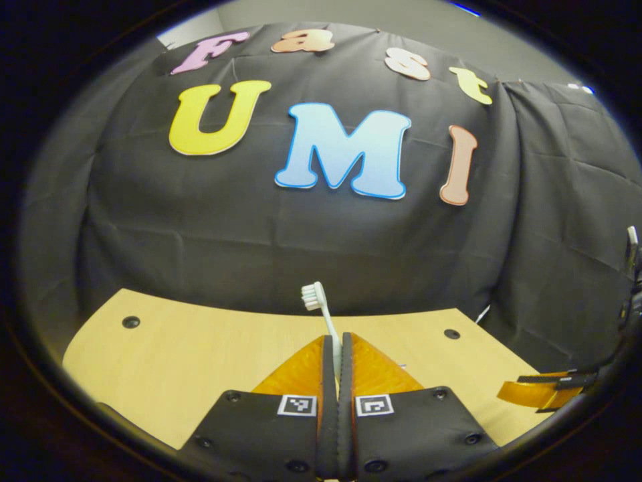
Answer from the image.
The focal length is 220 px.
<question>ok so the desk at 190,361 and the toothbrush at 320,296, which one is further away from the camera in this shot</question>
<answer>desk</answer>
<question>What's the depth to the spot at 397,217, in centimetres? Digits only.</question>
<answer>70.1</answer>
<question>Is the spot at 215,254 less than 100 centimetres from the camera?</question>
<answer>yes</answer>
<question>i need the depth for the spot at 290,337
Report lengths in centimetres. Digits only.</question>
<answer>52.6</answer>
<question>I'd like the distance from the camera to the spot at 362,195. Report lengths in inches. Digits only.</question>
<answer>26.8</answer>
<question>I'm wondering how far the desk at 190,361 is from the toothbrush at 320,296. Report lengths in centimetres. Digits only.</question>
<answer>44.1</answer>
